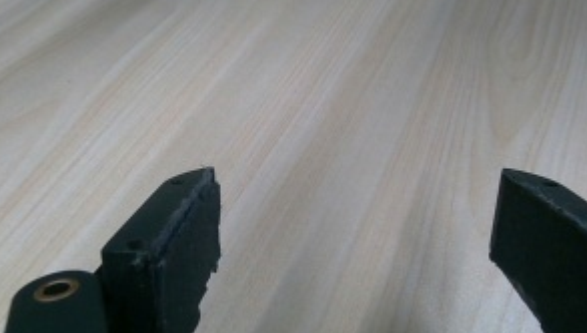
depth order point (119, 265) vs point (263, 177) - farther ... point (263, 177)
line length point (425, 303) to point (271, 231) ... 5 cm
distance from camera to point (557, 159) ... 16 cm
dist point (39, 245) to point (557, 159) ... 19 cm
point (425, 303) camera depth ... 13 cm
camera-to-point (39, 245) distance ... 15 cm
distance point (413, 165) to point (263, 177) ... 6 cm
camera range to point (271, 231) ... 15 cm
